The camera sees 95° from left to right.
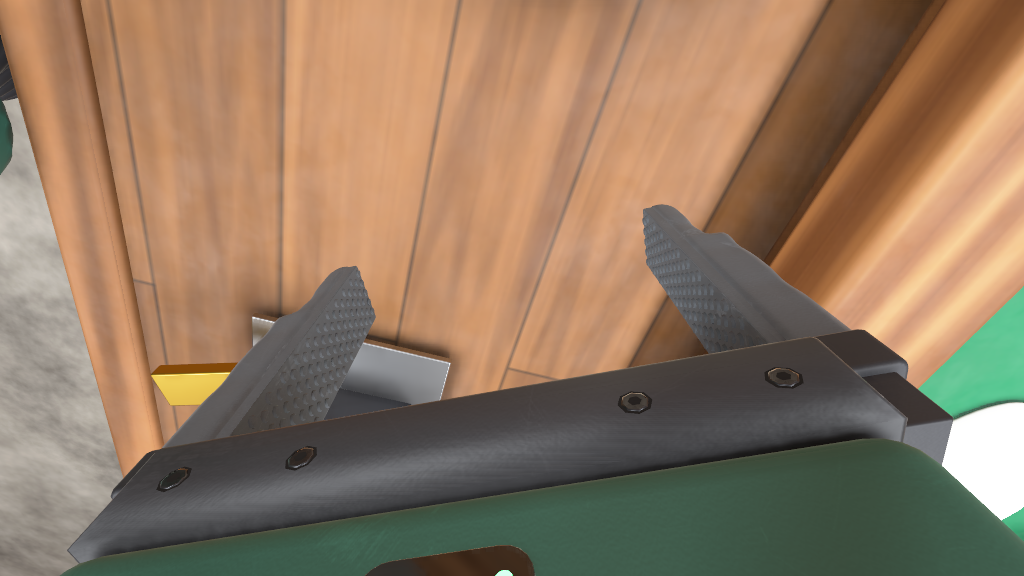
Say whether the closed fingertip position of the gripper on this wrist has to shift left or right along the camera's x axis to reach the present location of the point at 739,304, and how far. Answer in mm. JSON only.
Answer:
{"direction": "right", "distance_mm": 54}

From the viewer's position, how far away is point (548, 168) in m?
0.386

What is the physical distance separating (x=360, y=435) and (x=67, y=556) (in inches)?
141.46

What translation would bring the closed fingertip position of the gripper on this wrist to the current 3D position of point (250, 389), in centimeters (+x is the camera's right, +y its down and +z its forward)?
(-6.0, 3.3, -7.1)

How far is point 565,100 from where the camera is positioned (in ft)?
1.174

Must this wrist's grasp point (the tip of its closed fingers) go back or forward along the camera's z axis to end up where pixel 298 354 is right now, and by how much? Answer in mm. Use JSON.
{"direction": "back", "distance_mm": 55}

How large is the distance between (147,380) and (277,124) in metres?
0.356

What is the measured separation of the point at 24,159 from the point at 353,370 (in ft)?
4.929

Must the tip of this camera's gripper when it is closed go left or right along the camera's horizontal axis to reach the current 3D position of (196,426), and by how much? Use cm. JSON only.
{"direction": "left", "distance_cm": 6.6}

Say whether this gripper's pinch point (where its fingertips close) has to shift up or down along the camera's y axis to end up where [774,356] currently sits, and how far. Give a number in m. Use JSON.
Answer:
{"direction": "down", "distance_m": 0.019}

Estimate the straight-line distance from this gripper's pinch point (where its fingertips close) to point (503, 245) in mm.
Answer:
242

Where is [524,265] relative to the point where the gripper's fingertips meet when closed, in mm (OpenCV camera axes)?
(15, -12, 251)

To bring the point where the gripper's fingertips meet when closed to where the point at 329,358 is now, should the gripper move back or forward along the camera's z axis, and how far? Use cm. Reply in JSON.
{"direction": "back", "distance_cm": 3.7}

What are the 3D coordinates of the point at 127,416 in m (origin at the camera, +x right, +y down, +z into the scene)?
(-0.451, 0.151, 0.555)

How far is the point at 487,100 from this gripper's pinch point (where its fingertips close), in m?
0.221

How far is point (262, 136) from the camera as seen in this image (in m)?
0.382

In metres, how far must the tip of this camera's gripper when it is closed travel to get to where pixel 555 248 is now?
0.245

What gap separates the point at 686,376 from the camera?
0.070 meters

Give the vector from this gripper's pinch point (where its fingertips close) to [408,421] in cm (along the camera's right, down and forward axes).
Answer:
(-1.3, 3.0, -11.1)

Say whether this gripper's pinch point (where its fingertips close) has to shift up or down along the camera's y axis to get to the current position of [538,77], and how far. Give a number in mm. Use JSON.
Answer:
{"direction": "up", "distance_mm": 147}
